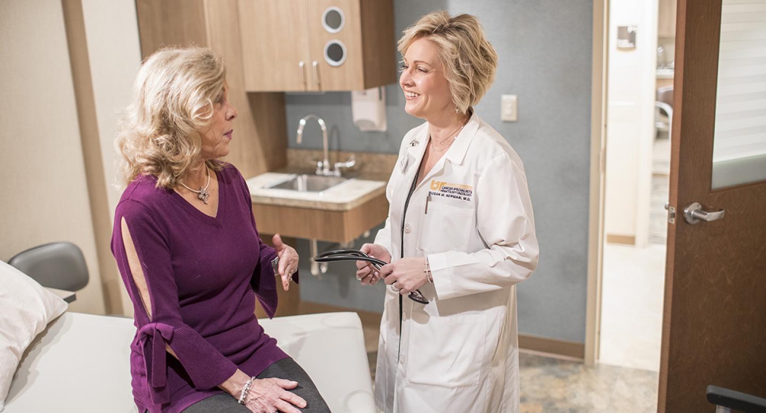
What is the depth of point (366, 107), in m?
3.340
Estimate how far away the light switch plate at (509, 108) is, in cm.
310.2
